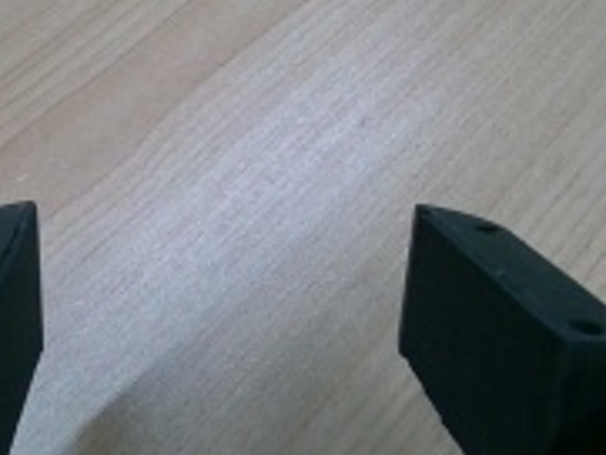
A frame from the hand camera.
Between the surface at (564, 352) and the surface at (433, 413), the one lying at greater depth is the surface at (433, 413).
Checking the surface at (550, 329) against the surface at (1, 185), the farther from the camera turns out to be the surface at (1, 185).
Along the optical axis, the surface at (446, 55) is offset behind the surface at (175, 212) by 25 mm.
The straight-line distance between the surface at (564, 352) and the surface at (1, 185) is 107 mm.
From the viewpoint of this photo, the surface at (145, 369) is 119 mm away.
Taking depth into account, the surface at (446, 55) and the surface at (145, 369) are 92 mm apart.
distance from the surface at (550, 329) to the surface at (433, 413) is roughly 49 mm
